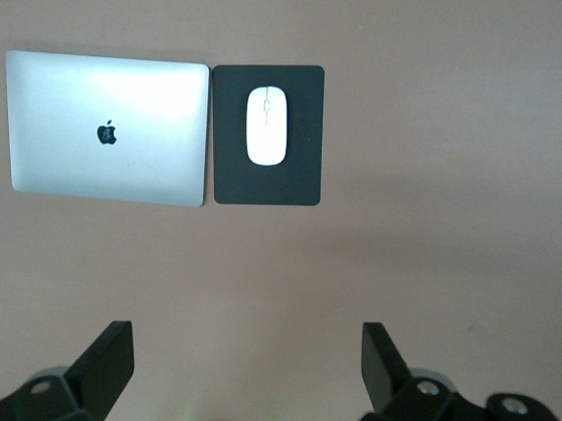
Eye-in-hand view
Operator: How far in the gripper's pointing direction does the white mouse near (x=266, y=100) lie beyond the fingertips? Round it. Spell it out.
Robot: Forty-one centimetres.
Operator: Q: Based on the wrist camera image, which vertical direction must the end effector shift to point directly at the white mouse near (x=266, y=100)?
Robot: Up.
